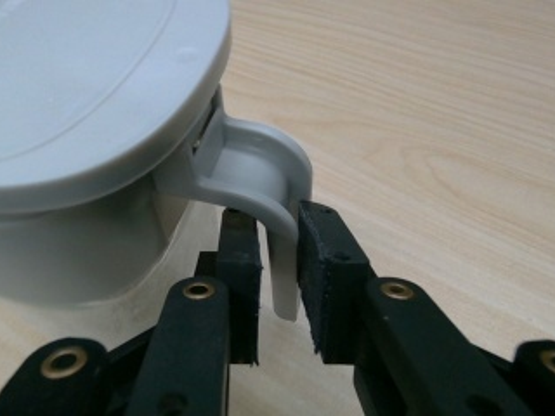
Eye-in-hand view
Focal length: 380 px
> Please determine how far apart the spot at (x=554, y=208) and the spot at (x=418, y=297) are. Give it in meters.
0.168 meters
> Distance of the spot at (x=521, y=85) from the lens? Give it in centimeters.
25.5 centimeters
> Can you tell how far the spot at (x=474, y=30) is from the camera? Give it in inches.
11.5 inches
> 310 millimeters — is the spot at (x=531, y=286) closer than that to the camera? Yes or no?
yes
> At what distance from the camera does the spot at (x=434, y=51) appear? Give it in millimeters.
275 millimeters
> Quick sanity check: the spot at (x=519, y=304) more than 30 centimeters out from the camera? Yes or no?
no
